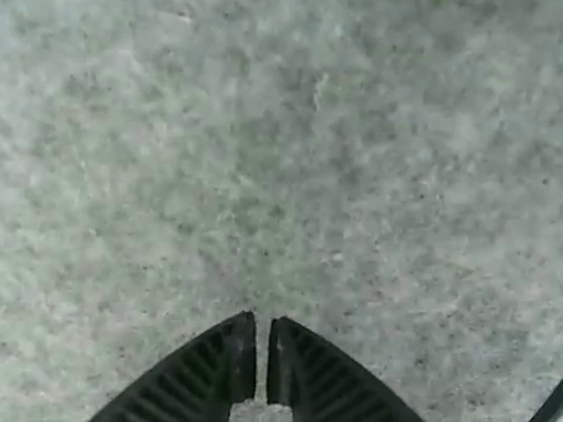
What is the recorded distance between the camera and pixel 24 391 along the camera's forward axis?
0.136m

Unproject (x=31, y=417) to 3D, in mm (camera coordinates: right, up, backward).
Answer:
(-62, -51, -138)

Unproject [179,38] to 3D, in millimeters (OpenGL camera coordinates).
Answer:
(-20, 33, -110)

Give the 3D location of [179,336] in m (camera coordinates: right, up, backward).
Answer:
(-0.024, -0.030, -0.131)

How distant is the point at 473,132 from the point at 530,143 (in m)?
0.012

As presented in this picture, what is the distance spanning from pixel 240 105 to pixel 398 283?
0.053 m

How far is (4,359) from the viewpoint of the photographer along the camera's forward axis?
133 millimetres

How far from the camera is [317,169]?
11.9cm

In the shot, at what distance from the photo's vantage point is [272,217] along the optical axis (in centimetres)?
12.2

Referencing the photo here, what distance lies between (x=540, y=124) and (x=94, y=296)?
0.103 metres

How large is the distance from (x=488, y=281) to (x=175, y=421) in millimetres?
76

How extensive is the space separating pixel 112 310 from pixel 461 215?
0.081 m

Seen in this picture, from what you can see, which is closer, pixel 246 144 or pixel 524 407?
pixel 246 144

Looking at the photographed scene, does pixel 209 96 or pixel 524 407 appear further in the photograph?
pixel 524 407

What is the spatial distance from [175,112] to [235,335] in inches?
1.85

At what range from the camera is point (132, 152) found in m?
0.117

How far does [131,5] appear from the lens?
0.356 feet

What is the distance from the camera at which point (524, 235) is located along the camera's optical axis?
0.124 meters

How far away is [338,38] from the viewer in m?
0.110

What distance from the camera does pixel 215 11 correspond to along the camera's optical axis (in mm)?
109
